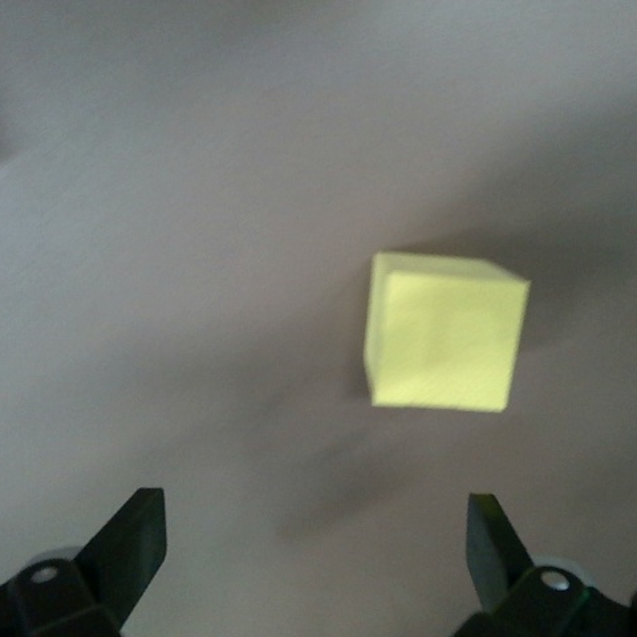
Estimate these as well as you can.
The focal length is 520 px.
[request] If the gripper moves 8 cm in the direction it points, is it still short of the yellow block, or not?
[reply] No.
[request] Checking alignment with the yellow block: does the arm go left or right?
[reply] Confirmed: right.
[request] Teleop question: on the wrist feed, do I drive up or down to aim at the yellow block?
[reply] Looks like up.
